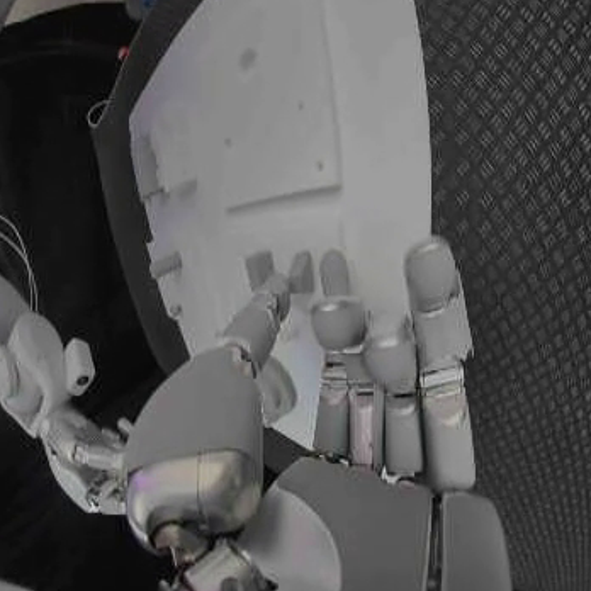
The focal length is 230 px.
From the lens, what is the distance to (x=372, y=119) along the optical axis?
10.5 cm

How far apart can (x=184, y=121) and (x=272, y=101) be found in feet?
0.365

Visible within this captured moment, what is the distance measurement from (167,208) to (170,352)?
1.126 feet

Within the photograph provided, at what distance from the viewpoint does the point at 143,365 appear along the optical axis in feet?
4.026

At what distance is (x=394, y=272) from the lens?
126 mm

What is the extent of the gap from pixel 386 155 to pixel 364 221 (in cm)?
3.3

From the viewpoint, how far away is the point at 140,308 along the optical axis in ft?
1.858

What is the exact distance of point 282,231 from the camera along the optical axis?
0.528 ft

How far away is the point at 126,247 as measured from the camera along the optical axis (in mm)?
476

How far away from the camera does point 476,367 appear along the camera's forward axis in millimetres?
111

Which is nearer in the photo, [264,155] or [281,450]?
[264,155]

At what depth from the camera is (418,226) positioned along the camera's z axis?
110mm

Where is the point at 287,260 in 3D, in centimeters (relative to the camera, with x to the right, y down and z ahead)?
(-0.5, -2.0, 16.2)

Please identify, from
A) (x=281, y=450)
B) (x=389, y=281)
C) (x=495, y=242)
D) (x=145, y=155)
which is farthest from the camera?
(x=281, y=450)

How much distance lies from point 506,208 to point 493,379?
0.270 ft

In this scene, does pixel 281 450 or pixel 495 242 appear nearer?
pixel 495 242

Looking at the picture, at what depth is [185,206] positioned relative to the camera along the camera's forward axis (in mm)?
232

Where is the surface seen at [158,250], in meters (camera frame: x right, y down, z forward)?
(-0.194, -0.055, 0.297)

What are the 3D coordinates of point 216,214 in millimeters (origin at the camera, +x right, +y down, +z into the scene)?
(-72, -60, 203)

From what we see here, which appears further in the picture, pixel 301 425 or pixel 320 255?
pixel 301 425

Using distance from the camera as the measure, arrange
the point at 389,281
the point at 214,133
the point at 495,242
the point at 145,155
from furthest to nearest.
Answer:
the point at 145,155 → the point at 214,133 → the point at 389,281 → the point at 495,242

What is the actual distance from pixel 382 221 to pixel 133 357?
1.500 metres
